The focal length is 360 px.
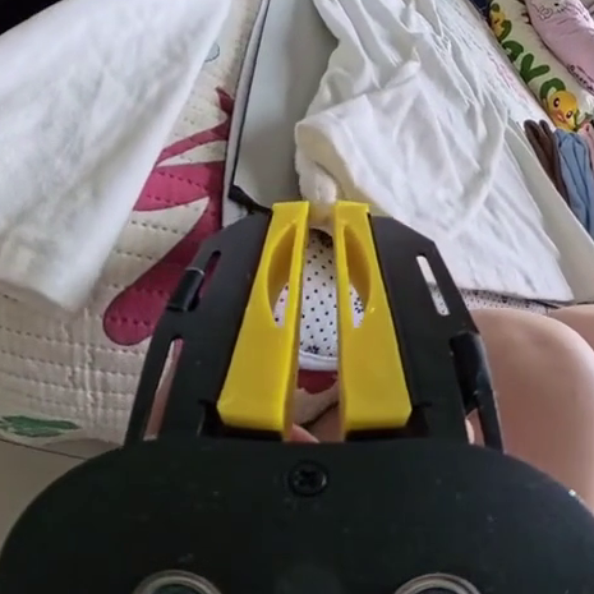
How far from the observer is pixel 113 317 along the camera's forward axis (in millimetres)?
152

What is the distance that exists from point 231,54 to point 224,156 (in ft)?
0.348

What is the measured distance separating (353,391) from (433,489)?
0.026m

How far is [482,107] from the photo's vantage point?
43.8cm

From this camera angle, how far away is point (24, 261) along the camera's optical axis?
118 millimetres

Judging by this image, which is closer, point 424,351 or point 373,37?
point 424,351

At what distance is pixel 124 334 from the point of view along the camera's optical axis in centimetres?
15.6

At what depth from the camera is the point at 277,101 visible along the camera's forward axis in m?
0.224

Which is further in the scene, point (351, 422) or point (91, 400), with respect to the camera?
point (91, 400)

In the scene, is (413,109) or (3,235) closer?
(3,235)

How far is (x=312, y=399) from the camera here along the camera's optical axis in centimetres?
23.8

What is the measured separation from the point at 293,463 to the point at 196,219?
0.147 metres

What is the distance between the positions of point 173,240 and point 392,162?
0.522 ft

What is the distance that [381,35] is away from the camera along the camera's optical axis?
0.349 meters

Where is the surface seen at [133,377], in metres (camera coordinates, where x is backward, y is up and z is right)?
(-0.162, -0.041, -0.076)

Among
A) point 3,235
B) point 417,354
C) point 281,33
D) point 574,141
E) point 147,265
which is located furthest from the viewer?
point 574,141

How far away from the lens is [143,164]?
156 millimetres

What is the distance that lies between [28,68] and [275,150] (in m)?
0.149

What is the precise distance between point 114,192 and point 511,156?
0.522 meters

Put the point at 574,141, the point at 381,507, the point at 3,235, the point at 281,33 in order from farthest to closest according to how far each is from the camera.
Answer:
the point at 574,141 → the point at 281,33 → the point at 3,235 → the point at 381,507

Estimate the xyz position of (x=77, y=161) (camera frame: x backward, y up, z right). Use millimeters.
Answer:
(-142, 57, -104)

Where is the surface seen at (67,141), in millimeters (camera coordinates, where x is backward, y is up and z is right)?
(-140, 66, -112)

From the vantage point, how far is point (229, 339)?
8.1cm
